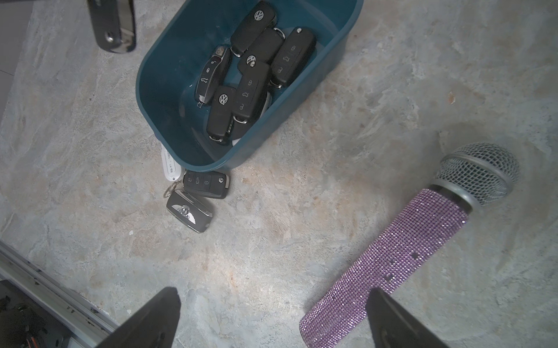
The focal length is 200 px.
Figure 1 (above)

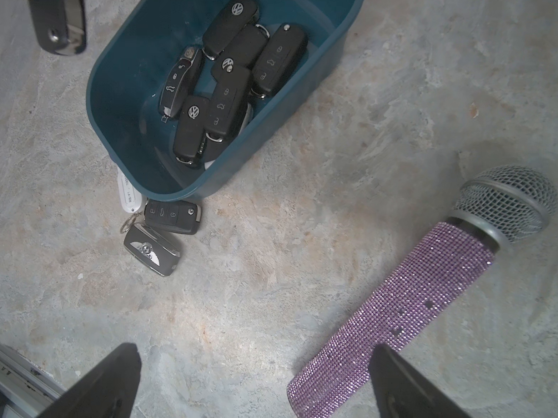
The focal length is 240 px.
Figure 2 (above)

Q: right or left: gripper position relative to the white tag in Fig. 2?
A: right
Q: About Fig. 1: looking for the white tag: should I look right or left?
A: left
